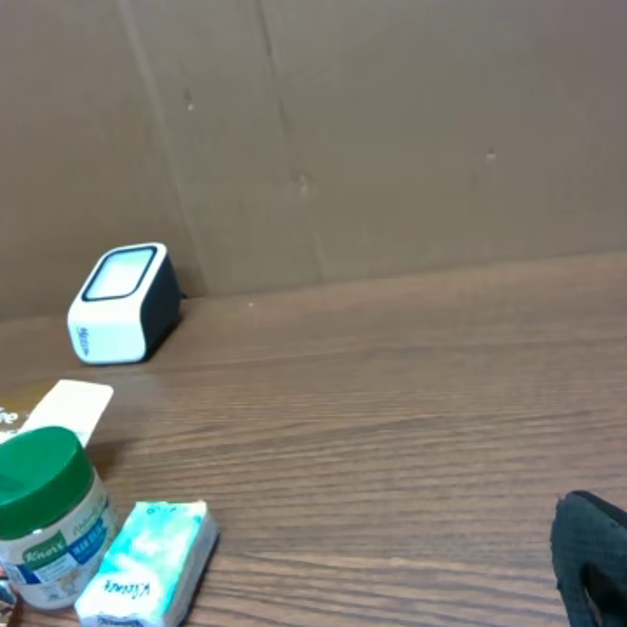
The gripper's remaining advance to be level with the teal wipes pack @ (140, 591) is thirteen centimetres.
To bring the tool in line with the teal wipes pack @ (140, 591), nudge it left.
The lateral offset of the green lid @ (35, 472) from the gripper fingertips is fourteen centimetres to the left.
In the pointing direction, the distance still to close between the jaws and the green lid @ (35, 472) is seventeen centimetres.
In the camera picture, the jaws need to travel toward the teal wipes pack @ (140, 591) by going down.
